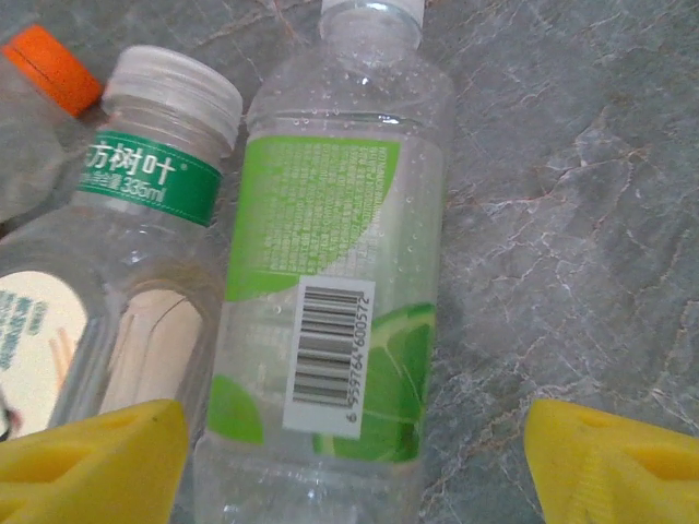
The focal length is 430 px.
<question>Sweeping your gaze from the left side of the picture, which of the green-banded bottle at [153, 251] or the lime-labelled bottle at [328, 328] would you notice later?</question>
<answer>The lime-labelled bottle.</answer>
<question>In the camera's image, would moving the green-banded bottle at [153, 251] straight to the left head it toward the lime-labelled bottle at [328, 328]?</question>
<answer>No.</answer>
